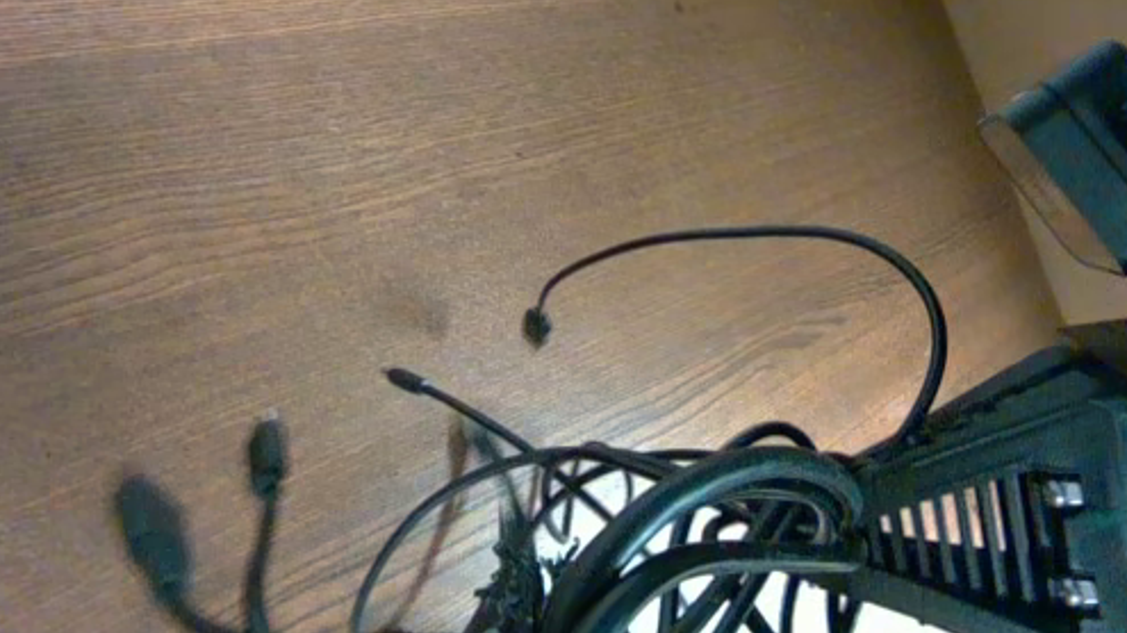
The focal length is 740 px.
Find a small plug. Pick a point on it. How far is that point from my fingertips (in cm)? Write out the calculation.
Where the fingertips would meet: at (554, 599), depth: about 9.5 cm
Small plug: at (269, 438), depth: about 32.5 cm
Ahead = object depth - fingertip depth = 32.5 - 9.5 = 23.0 cm
Right of the fingertips: about -12.8 cm
Down from the fingertips: about 1.1 cm
Distance = sqrt(ahead^2 + right^2 + down^2) = sqrt(23.0^2 + (-12.8)^2 + 1.1^2) = 26.3 cm
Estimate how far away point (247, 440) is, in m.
0.320
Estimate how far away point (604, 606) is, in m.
0.078
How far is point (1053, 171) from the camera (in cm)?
14.2
